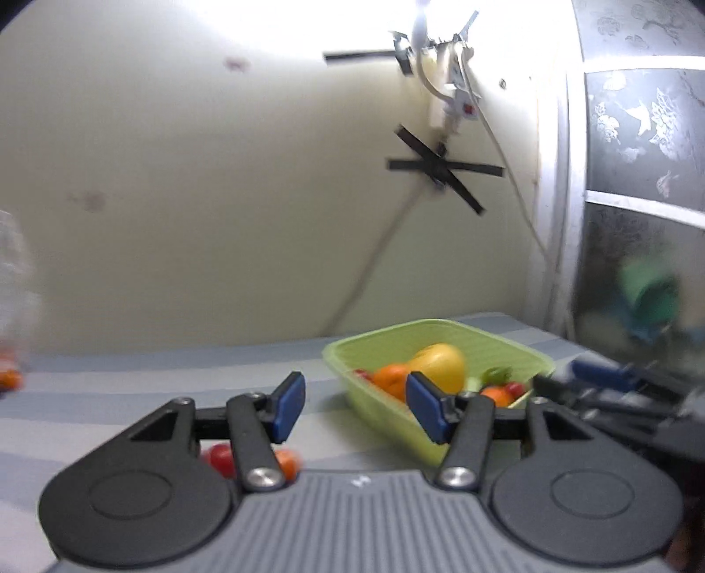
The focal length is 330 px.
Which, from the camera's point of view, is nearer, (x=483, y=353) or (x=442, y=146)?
(x=483, y=353)

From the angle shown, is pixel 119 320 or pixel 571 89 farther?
pixel 571 89

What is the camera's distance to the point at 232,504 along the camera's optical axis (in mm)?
51

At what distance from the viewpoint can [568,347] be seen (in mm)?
425

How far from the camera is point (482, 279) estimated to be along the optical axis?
56.4 centimetres

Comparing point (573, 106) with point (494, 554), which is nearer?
point (494, 554)

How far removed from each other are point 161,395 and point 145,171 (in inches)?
10.77

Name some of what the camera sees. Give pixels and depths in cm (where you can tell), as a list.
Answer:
- dark patterned panel [639, 154]
- light green basket [519, 347]: 30.4 cm

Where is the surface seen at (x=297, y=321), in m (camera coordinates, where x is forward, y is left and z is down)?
(0.463, 0.090, 0.025)

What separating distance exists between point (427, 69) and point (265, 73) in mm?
242

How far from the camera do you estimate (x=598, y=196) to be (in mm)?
467

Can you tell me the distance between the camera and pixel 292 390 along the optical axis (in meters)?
0.12

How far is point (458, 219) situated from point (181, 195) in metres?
0.42

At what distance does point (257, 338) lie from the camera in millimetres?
447

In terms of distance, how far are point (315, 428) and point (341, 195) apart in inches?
11.95

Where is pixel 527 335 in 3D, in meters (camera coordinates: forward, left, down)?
(0.474, -0.266, 0.051)

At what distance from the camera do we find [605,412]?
0.388 ft

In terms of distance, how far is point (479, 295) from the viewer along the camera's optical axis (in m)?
0.57
